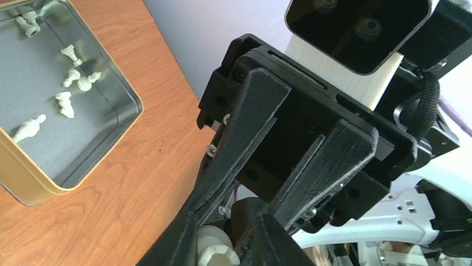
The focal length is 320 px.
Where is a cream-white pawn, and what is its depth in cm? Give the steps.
Pixel: (85, 82)
Edges: (79, 89), (97, 71)
Apparent size = √((97 − 79)² + (89 − 71)²) = 25 px
True size ≈ 3.2 cm
Distance from the camera = focal length × true size ÷ apparent size = 320 × 3.2 ÷ 25 = 41.0 cm
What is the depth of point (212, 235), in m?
0.099
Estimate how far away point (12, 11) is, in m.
0.361
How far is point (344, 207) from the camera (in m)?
0.166
